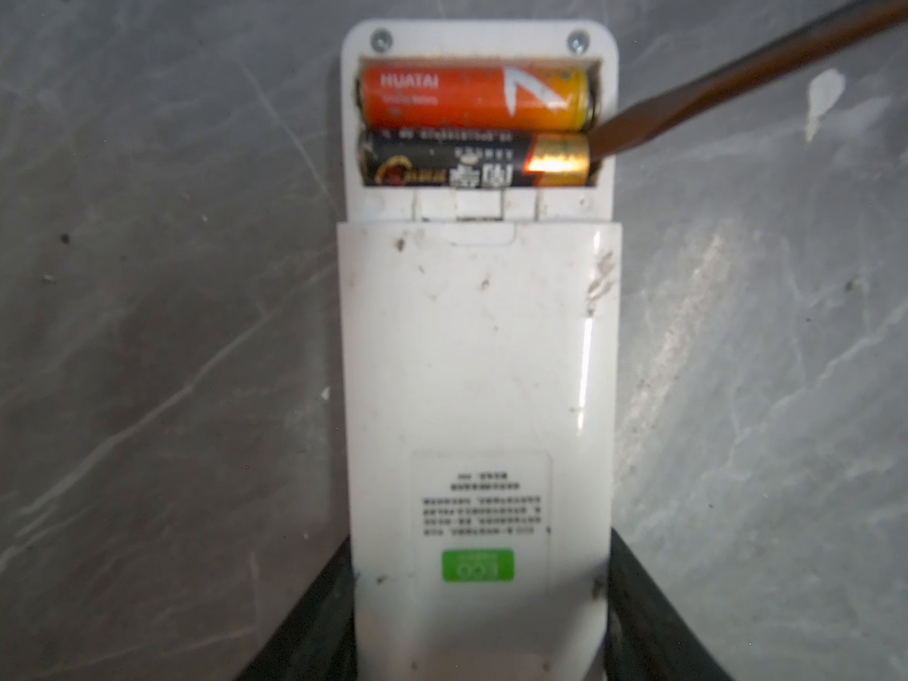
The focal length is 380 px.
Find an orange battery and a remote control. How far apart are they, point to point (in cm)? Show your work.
Orange battery: pixel (469, 97), depth ≈ 7.1 cm
Remote control: pixel (480, 353), depth ≈ 7.3 cm
Offset in the image plane ≈ 4.4 cm
Depth offset = 7.3 - 7.1 = 0.2 cm
Total distance = √(offset in the image plane² + depth offset²) = √(4.4² + 0.2²) = 4.4 cm
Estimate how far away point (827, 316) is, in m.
0.088
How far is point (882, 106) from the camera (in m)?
0.082
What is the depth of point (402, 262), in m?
0.071
